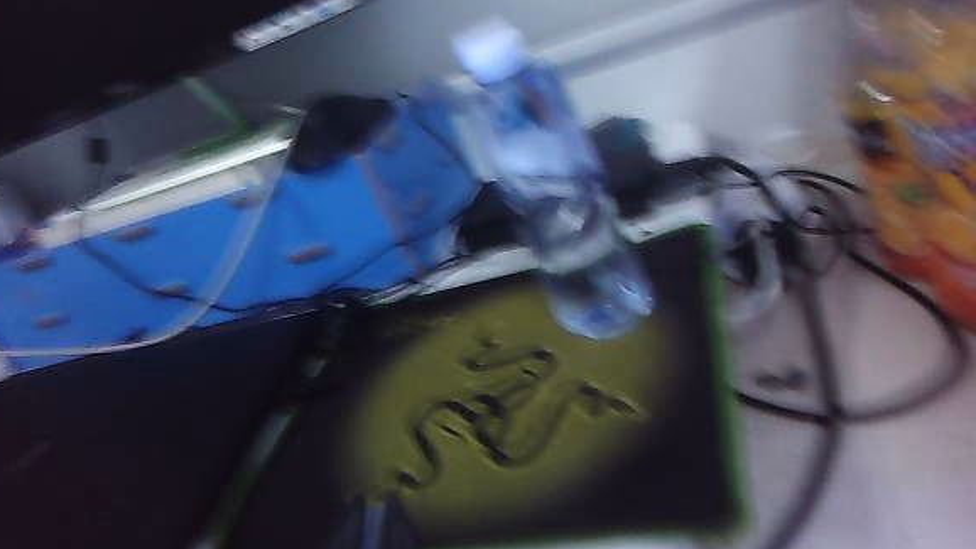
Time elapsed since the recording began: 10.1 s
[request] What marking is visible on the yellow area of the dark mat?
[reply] The yellow area bears a design of dark, curving lines.
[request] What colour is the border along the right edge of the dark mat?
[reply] Green
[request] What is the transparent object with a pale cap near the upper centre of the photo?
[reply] It is a clear plastic bottle.
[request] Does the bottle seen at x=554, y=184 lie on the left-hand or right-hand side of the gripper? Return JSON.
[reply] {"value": "right"}
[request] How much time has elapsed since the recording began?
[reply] 10.1 s
